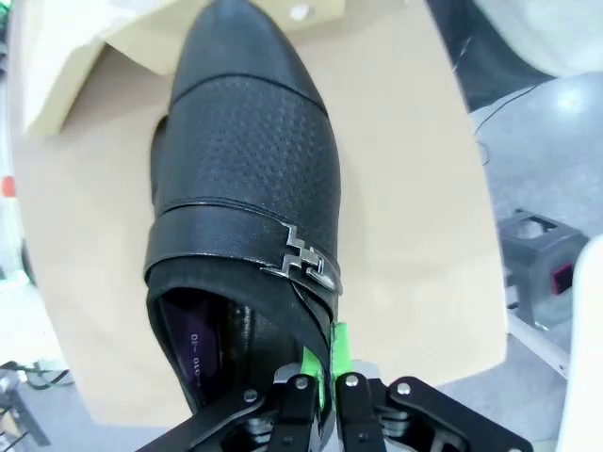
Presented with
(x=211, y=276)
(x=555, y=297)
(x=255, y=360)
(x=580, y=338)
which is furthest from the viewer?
(x=555, y=297)

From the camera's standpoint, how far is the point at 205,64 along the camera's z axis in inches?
4.83

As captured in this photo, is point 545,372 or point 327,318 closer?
point 327,318

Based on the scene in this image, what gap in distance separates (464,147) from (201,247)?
28.5 cm

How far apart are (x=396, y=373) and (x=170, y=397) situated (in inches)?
11.40

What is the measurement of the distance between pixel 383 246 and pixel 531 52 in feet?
1.236

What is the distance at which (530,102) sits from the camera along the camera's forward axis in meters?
1.015

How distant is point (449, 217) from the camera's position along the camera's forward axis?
0.305m

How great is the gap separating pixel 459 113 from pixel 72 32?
14.81 inches

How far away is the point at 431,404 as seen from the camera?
8.2 cm

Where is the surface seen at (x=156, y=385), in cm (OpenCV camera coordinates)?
(-18.0, 19.8, 40.5)

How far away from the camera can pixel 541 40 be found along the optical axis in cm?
32.2

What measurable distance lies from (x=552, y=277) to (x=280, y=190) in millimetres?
953

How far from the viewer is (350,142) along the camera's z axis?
1.029 ft

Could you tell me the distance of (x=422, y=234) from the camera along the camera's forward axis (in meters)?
0.313

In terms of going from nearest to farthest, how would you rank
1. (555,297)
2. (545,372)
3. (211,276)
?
(211,276) → (555,297) → (545,372)

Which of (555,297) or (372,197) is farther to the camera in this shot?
(555,297)

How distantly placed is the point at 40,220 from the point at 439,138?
527 mm

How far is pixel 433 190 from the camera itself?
0.999ft

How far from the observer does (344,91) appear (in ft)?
1.006

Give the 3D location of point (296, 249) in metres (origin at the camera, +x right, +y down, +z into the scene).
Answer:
(0.001, 0.004, 0.107)

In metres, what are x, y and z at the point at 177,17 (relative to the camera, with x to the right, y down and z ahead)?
(-0.094, -0.179, 0.230)

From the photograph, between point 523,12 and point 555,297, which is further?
point 555,297
